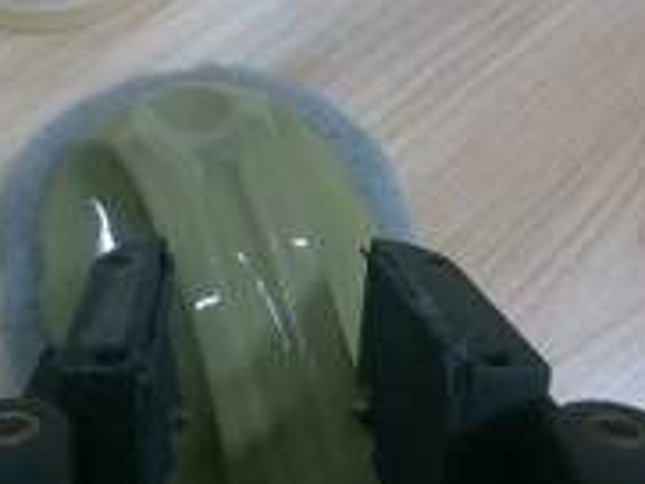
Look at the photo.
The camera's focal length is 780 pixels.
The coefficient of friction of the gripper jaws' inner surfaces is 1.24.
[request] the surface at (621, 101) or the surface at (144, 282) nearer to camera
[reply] the surface at (144, 282)
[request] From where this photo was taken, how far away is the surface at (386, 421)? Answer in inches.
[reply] 3.7 inches
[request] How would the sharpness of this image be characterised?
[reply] Rather soft and slightly blurry.
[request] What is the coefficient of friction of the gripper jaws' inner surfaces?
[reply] It is 1.24.
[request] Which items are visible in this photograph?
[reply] A handled object with a fuzzy grey pad, two dark gripper jaws, a wood-grain surface and part of a pale object at the top left are visible.
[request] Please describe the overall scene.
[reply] A glossy, translucent green object with a raised handle and a grey fuzzy pad rests on a light wood-grain surface. Two dark gripper jaws are positioned on either side of the handle. The edge of a pale, rounded object appears in the top left corner.
